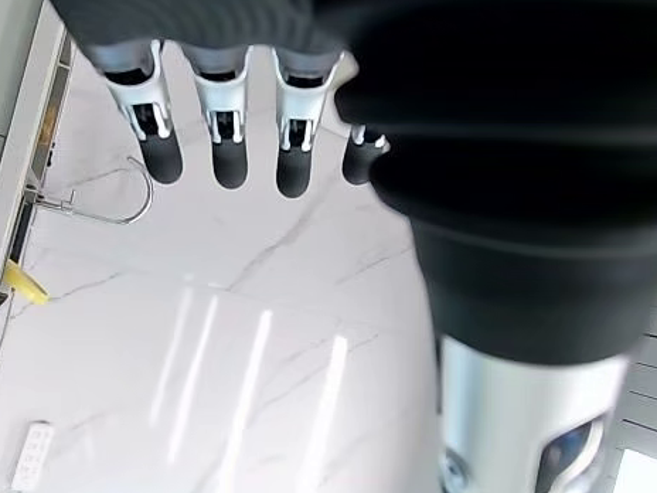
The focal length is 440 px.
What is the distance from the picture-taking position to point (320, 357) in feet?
5.362

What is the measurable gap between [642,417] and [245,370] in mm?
1431

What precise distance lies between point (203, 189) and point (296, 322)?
57.2 cm

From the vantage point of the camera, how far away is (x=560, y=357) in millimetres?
63

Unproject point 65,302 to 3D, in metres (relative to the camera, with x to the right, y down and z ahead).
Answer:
(-0.751, 0.158, 1.188)

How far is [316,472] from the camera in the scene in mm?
1652

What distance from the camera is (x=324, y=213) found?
1.616 m

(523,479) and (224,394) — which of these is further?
(224,394)

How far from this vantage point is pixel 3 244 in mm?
754

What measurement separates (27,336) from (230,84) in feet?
4.332

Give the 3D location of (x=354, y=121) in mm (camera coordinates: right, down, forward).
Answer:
(4, -20, 71)

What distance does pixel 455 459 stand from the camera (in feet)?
0.260

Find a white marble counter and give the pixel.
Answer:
[258, 374]

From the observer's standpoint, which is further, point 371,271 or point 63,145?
point 371,271

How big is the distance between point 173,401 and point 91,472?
1.004 feet

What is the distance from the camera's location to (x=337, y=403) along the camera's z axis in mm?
1682

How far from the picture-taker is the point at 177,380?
136.2 centimetres

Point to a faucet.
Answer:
[128, 221]

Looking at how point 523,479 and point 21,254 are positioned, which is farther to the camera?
point 21,254
